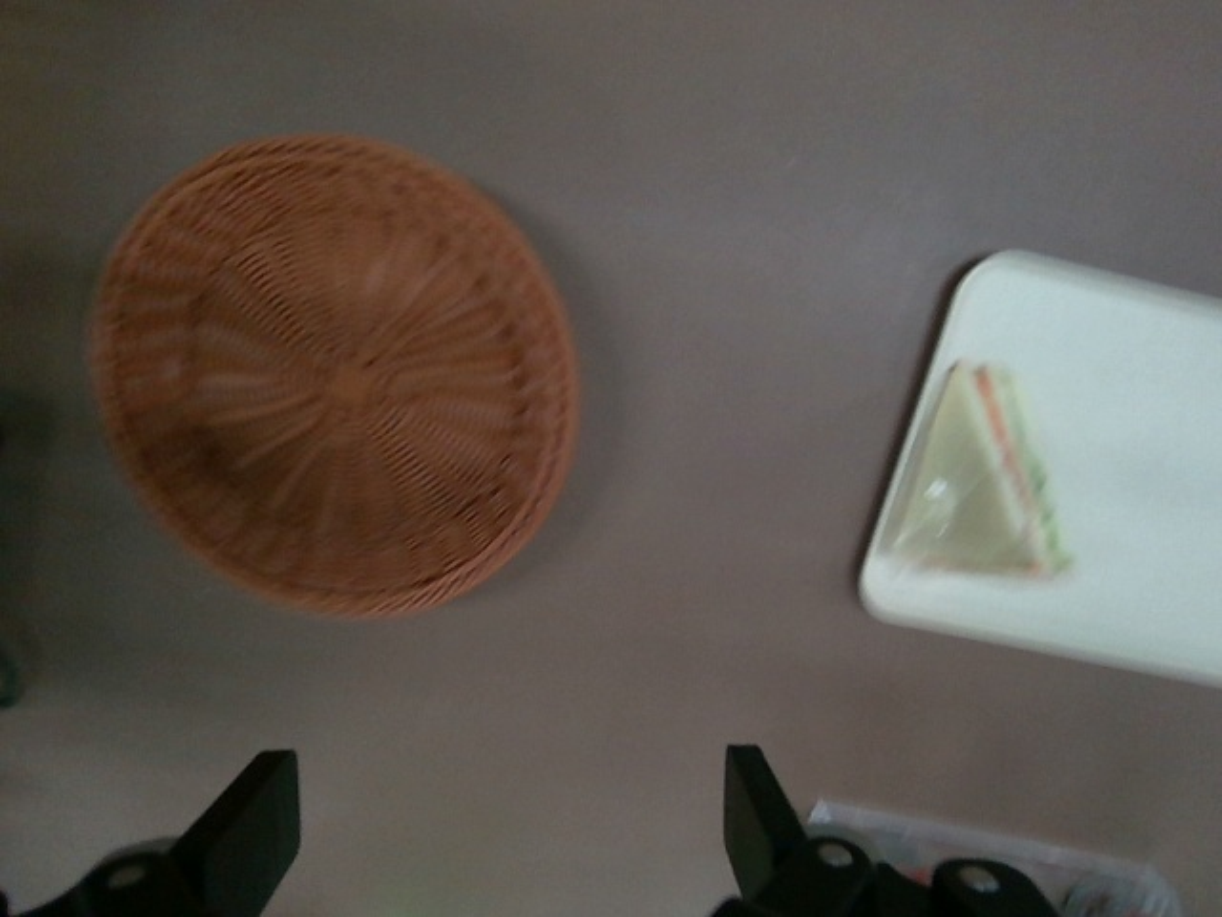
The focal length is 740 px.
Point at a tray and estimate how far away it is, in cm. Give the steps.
Pixel: (1127, 383)
Edges: (1036, 649), (1109, 276)
Size in pixels = √((1109 - 1036)² + (649 - 276)²) = 380 px
Physical size ≈ 27.8 cm
Depth = focal length × physical size / size in pixels = 740 × 27.8 / 380 = 54.1 cm
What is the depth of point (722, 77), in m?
0.456
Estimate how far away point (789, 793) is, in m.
0.600
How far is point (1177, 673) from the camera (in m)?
0.579
